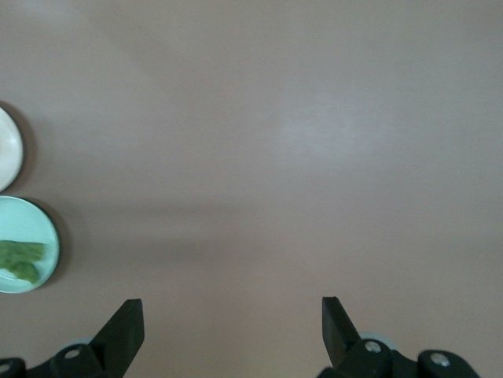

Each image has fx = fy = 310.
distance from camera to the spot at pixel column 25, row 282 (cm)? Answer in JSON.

{"result_cm": 61.7}

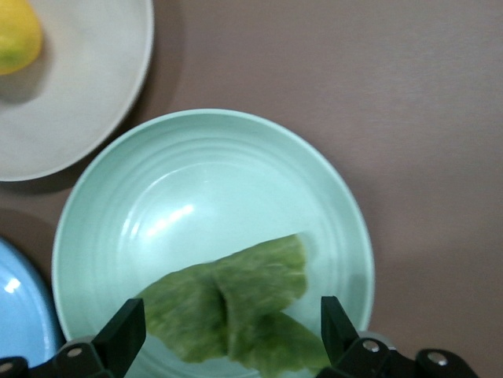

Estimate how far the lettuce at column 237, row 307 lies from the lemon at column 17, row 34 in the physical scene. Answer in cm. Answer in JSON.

{"result_cm": 21.4}

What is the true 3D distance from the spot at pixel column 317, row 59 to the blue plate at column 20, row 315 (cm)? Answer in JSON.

{"result_cm": 26.7}

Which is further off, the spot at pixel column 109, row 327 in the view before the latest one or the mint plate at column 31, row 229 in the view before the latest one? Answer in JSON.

{"result": "mint plate at column 31, row 229 in the view before the latest one"}

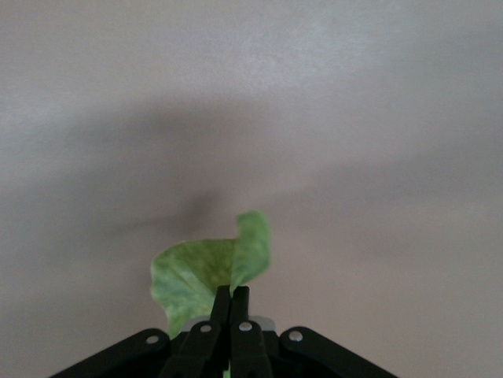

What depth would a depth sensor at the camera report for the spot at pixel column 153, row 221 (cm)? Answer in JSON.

{"result_cm": 28.6}

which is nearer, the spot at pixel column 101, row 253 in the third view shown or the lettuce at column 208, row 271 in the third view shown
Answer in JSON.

{"result": "lettuce at column 208, row 271 in the third view shown"}

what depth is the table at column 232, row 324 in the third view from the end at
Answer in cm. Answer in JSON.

{"result_cm": 63.2}

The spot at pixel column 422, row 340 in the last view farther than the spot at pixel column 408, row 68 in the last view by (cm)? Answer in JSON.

{"result_cm": 9.2}

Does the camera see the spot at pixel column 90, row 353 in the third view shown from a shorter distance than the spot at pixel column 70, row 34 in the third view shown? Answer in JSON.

{"result": false}

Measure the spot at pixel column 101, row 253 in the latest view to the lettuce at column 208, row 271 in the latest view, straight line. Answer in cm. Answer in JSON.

{"result_cm": 17.4}

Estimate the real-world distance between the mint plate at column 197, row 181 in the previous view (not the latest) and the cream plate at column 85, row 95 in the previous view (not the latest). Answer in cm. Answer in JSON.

{"result_cm": 10.1}

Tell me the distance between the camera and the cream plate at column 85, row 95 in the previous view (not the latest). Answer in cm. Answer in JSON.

{"result_cm": 21.1}

